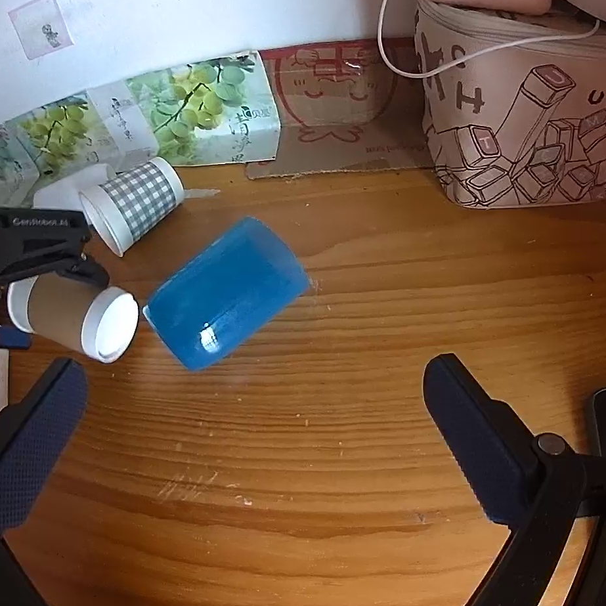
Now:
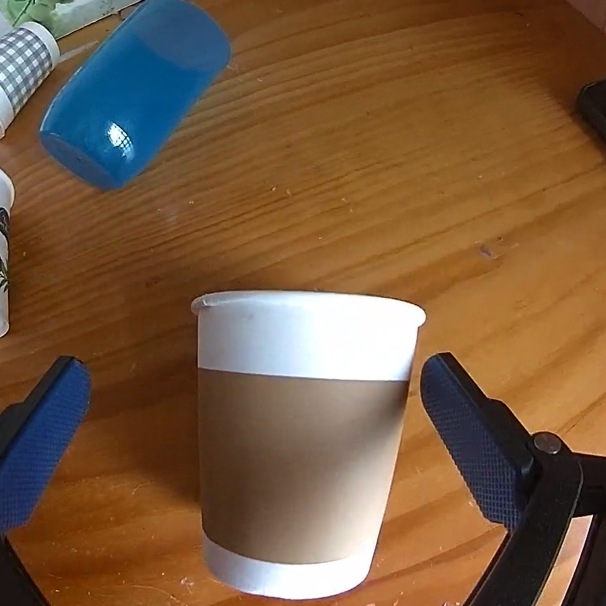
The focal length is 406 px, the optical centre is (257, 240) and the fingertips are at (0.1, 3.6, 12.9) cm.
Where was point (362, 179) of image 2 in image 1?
[356, 432]
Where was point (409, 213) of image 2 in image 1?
[378, 470]
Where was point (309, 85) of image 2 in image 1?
[362, 329]
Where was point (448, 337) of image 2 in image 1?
[347, 563]
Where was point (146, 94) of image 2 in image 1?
[234, 303]
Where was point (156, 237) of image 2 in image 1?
[204, 414]
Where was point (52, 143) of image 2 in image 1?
[152, 321]
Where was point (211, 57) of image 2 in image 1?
[286, 290]
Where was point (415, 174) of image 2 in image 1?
[398, 441]
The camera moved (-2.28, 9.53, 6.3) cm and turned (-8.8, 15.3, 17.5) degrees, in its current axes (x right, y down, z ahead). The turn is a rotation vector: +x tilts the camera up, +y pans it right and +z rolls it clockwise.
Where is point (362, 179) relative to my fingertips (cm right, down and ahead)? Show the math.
Same point in image 1: (356, 432)
Lens distortion: too large to triangulate
Depth ~ 18.6 cm
Right of the camera ~ 5.0 cm
Down from the camera ~ -2.9 cm
Offset = (right, down, depth) - fingertips = (5.0, -2.9, 18.6) - (0.1, 3.6, 12.9) = (4.9, -6.5, 5.7) cm
Would the fingertips close on that exact spot? no
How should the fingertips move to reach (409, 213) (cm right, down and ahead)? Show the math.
Same point in image 1: (378, 470)
Lens distortion: too large to triangulate
Depth ~ 17.4 cm
Right of the camera ~ 6.9 cm
Down from the camera ~ -1.3 cm
Offset = (right, down, depth) - fingertips = (6.9, -1.3, 17.4) - (0.1, 3.6, 12.9) = (6.8, -4.9, 4.5) cm
Would the fingertips close on that exact spot? no
